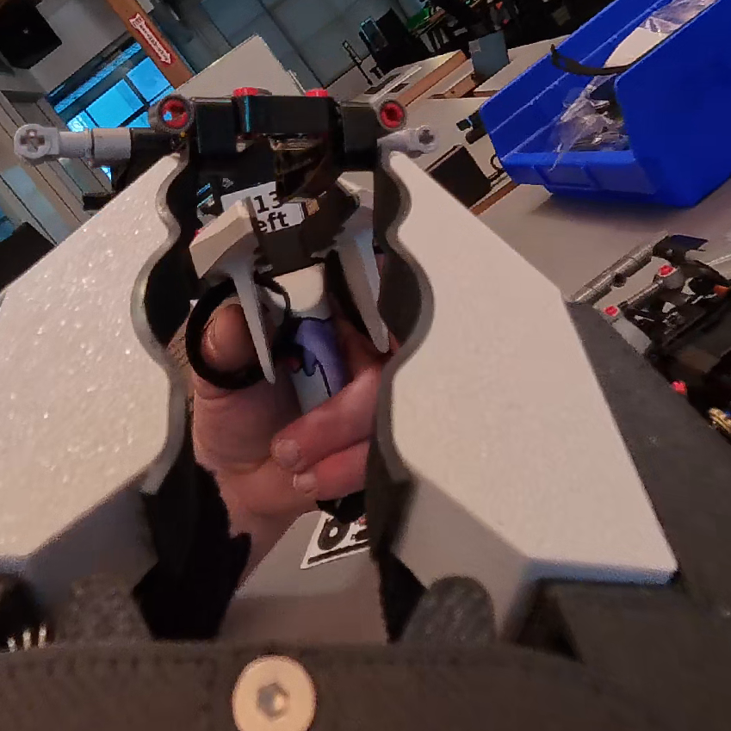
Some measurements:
Find the depth of the spot at pixel 369,569. [mm]
around 392 millimeters
How much farther than the spot at pixel 571,379 is the spot at pixel 676,325 from the camera, in mm?
around 235 millimeters
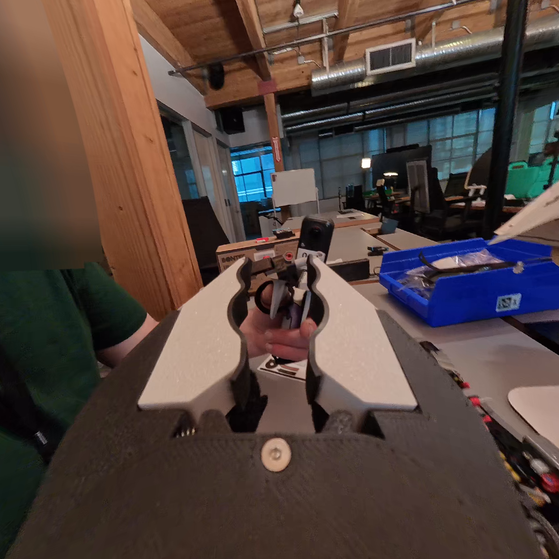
Find the depth of the spot at pixel 518,9. [mm]
around 697 millimeters
